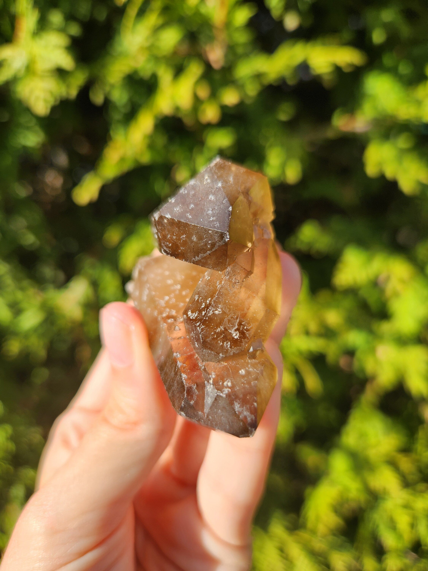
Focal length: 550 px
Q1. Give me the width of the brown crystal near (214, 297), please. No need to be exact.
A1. About 36 mm

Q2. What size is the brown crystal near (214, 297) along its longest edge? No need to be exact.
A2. About 66 mm

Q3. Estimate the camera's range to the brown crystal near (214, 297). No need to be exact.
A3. About 134 mm

